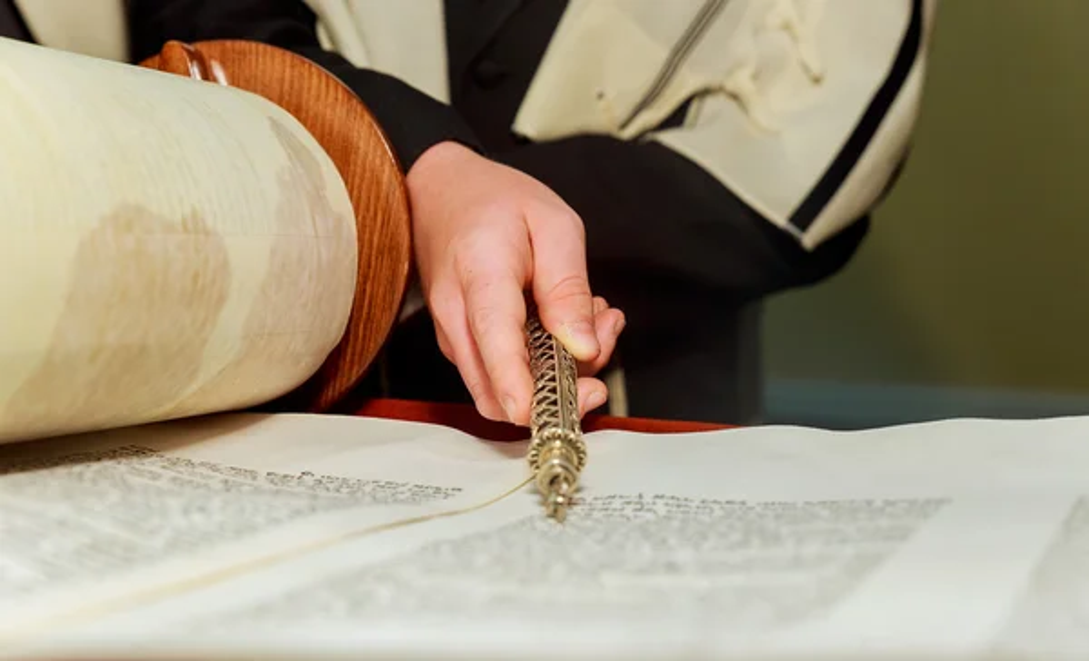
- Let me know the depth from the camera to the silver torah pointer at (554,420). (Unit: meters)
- 0.796 m, roughly.
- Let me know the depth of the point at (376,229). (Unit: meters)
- 0.948 m, roughly.
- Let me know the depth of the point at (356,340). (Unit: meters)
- 0.961 m, roughly.
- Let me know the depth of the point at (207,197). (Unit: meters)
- 0.822 m, roughly.
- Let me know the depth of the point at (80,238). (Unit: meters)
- 0.755 m, roughly.
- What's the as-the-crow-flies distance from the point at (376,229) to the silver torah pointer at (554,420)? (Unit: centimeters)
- 21.5 cm or so.
